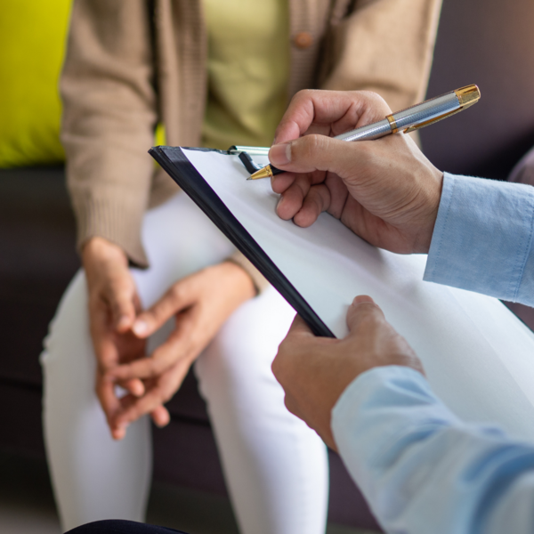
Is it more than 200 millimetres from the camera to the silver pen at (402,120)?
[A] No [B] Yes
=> B
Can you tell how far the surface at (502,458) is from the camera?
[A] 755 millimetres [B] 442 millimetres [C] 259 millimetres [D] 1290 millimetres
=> C
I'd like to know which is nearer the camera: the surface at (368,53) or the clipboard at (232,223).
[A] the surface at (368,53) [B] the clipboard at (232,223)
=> B
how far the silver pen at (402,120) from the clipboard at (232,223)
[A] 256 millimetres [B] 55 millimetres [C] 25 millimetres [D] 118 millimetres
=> D
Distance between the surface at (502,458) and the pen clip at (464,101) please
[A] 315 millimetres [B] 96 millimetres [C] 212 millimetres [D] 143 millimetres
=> C
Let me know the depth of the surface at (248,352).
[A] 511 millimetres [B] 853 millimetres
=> A
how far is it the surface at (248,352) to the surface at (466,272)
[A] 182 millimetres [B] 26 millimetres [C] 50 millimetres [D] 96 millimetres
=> A
